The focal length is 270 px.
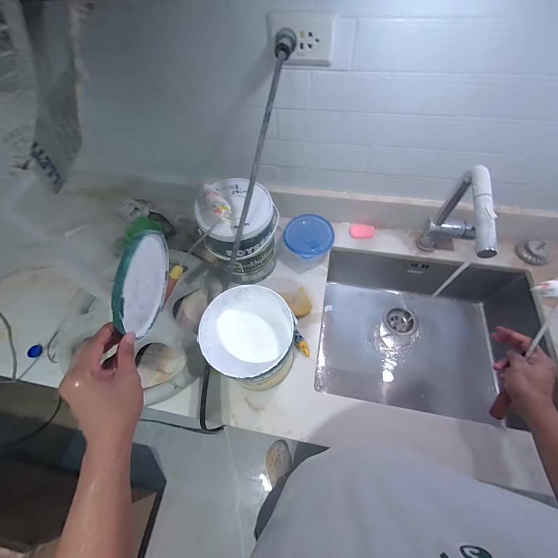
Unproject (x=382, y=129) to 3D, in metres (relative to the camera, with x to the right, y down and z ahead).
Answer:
(0.227, -0.327, 0.587)

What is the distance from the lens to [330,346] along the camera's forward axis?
34.35 inches

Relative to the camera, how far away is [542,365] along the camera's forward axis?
1.532ft

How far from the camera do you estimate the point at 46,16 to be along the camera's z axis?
15.41 inches

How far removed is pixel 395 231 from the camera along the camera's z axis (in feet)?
2.599

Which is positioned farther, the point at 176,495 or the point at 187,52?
the point at 176,495

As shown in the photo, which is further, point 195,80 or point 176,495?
point 176,495

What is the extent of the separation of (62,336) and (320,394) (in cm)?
64.2

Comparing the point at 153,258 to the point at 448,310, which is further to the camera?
the point at 448,310

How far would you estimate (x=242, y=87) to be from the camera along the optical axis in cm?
56.9

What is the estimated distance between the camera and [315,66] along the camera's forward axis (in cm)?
50.4

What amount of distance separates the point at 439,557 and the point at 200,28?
0.797 metres

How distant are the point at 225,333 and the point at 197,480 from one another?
3.516 feet

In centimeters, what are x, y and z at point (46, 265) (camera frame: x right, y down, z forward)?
(-68.8, -3.9, 79.2)

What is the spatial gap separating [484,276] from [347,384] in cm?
48.3

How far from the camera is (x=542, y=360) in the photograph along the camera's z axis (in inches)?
18.50

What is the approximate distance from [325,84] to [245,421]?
2.363 ft

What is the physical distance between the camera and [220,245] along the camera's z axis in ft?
2.094

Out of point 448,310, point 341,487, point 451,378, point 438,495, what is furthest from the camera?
point 448,310

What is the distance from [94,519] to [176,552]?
1.195m

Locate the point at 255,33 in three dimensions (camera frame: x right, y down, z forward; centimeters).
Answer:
(-4.2, -44.3, 48.2)

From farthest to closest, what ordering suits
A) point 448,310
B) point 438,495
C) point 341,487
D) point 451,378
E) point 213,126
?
point 448,310 > point 451,378 > point 213,126 > point 341,487 > point 438,495

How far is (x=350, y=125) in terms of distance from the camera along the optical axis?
0.599 metres
